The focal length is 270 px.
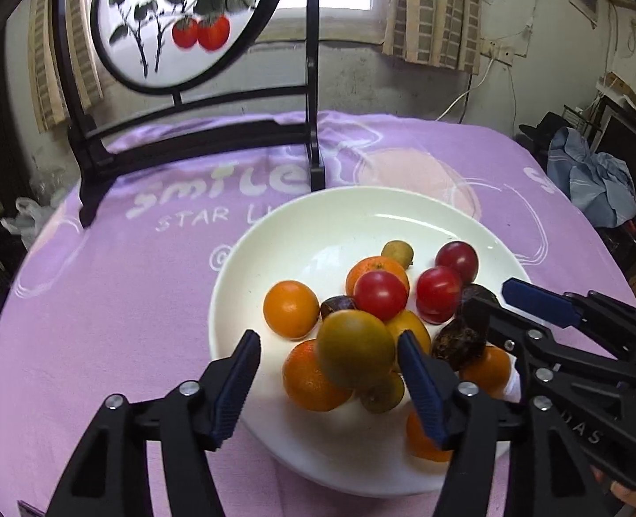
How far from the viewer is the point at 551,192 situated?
12.44 inches

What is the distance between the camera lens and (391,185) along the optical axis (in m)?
0.305

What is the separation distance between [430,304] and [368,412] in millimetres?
82

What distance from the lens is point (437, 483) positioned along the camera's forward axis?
0.313 ft

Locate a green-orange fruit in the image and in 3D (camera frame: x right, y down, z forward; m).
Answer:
(357,347), at (0.017, 0.039, 0.113)

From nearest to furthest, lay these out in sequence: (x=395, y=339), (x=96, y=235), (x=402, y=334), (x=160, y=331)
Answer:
1. (x=402, y=334)
2. (x=395, y=339)
3. (x=160, y=331)
4. (x=96, y=235)

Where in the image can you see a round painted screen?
(178, 30)

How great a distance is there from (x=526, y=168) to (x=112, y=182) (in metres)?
0.705

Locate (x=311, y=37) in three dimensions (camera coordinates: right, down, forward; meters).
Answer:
(-0.010, -0.250, 0.232)

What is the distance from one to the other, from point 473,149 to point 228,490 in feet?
1.724

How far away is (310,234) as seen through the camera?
0.787 feet

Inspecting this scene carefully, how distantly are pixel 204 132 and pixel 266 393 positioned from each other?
1.053 feet

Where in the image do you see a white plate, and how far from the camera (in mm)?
(287, 224), 233 mm

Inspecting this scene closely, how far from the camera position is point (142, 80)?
0.244 meters

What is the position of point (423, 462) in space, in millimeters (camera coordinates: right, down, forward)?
(60, 118, 116)

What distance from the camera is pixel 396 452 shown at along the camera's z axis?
0.128m

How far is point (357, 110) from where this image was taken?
2.929ft

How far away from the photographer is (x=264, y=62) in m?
0.720

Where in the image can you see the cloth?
(110, 286)

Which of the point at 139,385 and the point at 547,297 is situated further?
the point at 139,385

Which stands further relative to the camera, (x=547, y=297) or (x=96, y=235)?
(x=96, y=235)
